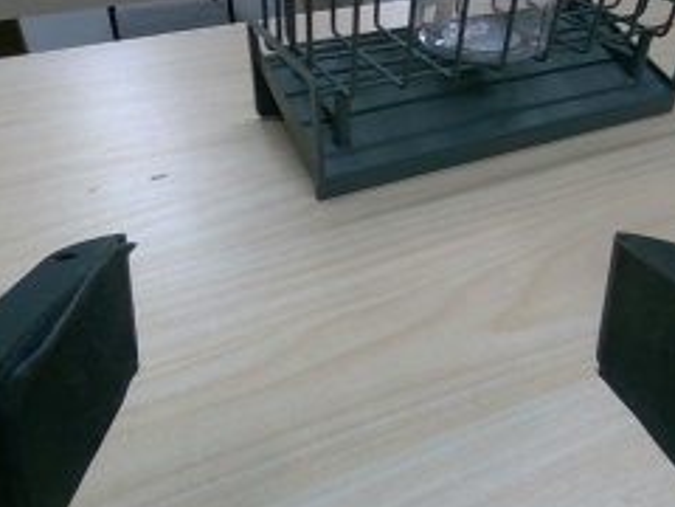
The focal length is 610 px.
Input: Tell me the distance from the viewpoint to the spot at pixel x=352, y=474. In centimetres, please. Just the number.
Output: 18.5
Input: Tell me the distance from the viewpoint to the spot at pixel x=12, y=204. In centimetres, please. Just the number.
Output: 28.7
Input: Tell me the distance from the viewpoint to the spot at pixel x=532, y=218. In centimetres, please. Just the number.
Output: 28.2
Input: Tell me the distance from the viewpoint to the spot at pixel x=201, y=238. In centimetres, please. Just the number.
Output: 26.9
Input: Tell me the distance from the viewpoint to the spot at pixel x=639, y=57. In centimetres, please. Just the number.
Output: 35.4
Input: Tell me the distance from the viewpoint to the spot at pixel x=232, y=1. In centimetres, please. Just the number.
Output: 226.9
